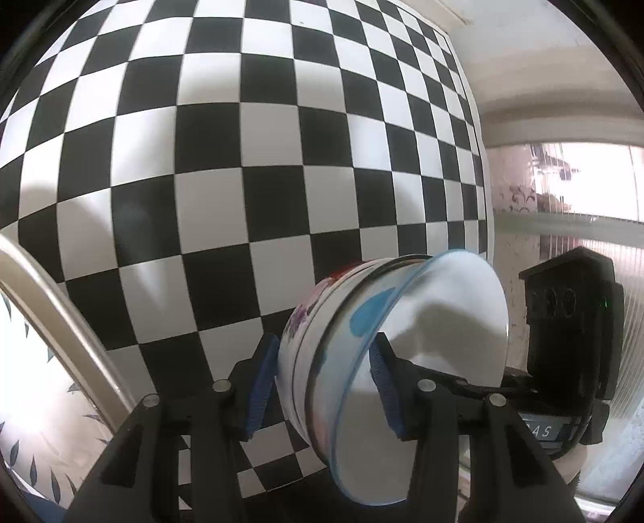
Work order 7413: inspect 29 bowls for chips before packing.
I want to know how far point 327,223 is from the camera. 0.175 meters.
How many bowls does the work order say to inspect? The work order says to inspect 29 bowls.
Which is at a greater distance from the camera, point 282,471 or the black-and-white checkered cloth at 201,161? Point 282,471.
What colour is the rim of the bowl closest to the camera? The rim of the closest bowl is blue.
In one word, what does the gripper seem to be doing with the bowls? Grasping
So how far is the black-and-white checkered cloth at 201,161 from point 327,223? 0.097 meters.
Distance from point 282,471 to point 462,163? 0.411 meters.
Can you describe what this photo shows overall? A wide-angle view looks over a black-and-white checkered surface, with black gripper fingers in the foreground around a nested group of bowls. Part of a pale round dish with a leaf pattern is at the lower left. A black device is on the right, near a bright window-like area.
